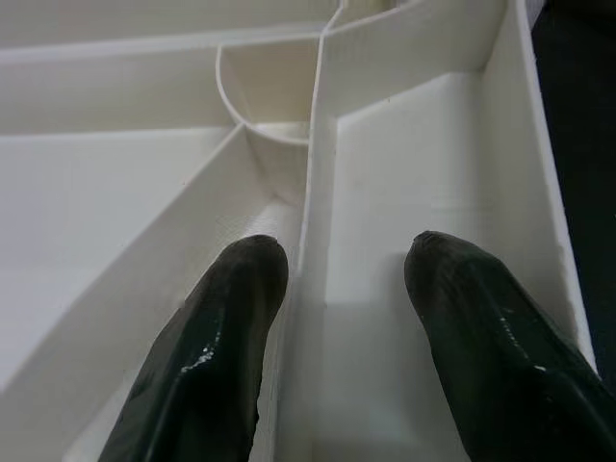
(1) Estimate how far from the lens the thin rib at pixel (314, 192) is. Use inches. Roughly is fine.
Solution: roughly 5in
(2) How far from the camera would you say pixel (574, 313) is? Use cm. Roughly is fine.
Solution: roughly 7cm
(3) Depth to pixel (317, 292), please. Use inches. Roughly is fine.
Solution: roughly 4in
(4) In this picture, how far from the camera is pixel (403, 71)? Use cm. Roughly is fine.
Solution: roughly 14cm
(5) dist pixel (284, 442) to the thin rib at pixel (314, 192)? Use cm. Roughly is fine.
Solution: roughly 7cm
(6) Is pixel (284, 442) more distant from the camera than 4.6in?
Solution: nope
